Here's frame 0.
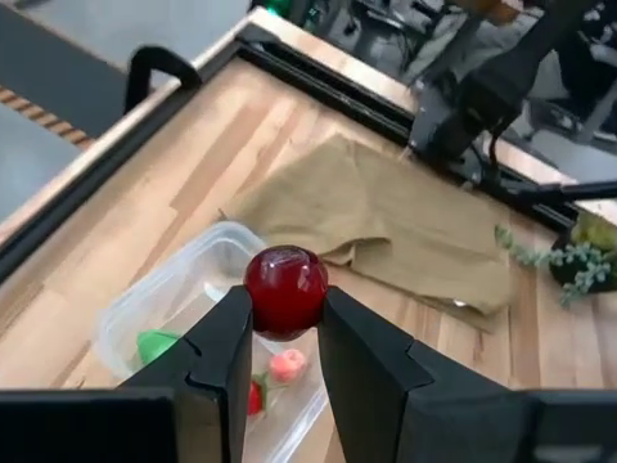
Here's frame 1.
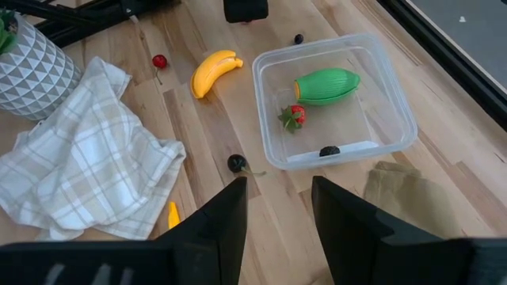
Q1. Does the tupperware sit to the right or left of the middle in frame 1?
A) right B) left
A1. A)

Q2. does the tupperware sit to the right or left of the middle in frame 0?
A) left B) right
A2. A)

